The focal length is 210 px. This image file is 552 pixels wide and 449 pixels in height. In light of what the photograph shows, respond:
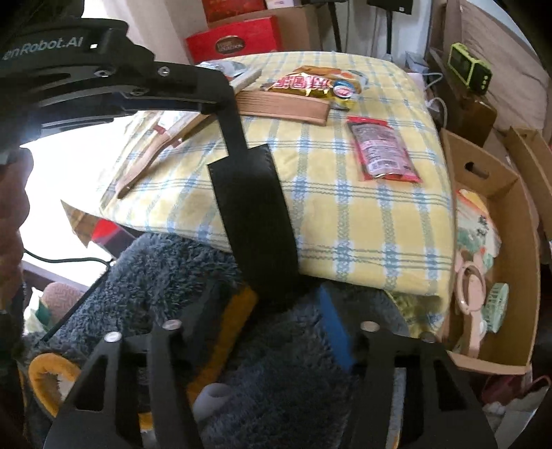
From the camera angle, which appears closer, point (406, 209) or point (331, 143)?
point (406, 209)

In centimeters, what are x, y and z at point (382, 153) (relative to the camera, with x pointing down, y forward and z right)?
(-5.6, 13.6, 8.4)

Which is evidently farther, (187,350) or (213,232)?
(213,232)

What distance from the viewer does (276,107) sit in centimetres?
18.3

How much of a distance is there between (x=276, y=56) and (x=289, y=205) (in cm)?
34.7

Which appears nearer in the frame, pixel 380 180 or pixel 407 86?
pixel 380 180

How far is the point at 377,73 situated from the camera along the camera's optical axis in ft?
0.72

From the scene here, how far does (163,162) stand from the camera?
0.618ft

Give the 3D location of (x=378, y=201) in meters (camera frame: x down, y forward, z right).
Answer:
(-0.018, 0.128, 0.072)

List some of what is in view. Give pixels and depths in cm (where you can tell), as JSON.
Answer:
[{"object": "yellow-orange packet", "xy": [310, 84], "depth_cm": 17.1}, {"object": "red packet", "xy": [379, 152], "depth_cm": 13.7}, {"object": "green fan", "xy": [496, 304]}, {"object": "open cardboard box", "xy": [500, 193]}]

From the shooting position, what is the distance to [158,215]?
0.15 metres

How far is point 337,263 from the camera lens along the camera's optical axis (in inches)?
4.45

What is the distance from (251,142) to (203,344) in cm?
16.1

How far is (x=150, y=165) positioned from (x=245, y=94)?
4.86 inches

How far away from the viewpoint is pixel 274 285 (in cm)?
11.4

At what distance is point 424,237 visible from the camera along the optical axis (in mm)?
109

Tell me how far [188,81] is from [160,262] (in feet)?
0.35

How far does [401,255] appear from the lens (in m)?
0.11
